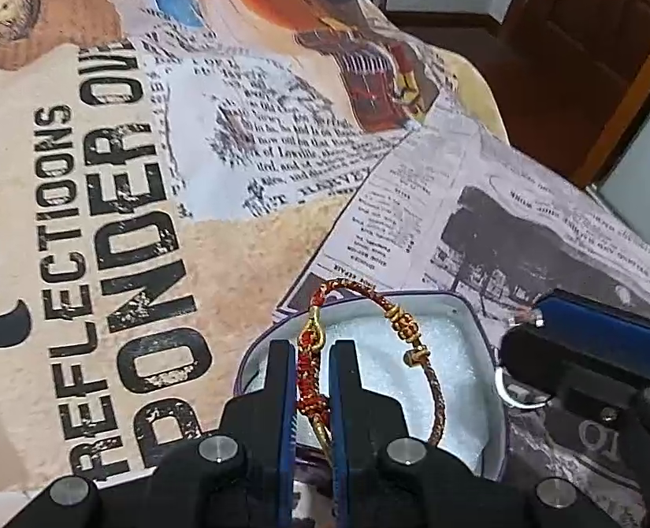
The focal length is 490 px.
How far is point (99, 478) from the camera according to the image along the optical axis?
0.156m

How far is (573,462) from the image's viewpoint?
181 millimetres

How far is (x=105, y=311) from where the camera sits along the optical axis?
0.202 metres

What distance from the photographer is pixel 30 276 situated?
19.7 cm

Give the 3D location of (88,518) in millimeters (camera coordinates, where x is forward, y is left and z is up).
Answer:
(61, 36, -40)

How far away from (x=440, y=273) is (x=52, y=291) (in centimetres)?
19.1

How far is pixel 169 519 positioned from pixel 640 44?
1.946m

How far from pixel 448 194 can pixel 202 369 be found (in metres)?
0.177

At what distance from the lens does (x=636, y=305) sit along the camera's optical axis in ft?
0.821

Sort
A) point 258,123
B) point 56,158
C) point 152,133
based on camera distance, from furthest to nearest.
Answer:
point 258,123
point 152,133
point 56,158

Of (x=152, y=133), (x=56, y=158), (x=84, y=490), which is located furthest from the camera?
(x=152, y=133)

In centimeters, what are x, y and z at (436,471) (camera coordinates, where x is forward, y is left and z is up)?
(7.5, -1.9, -3.5)

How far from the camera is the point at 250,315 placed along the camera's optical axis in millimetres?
217

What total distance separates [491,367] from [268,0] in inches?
20.82

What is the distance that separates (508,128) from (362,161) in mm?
1448

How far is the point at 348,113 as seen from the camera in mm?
351

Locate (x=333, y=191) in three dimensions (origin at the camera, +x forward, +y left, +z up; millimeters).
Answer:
(267, -5, 40)

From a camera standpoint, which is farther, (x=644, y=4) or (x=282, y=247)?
(x=644, y=4)

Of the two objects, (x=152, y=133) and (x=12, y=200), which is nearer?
(x=12, y=200)

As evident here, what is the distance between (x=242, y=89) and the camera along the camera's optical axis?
0.307 meters

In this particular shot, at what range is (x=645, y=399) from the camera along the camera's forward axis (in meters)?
0.095

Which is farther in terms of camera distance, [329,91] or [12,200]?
[329,91]

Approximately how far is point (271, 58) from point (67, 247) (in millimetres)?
230
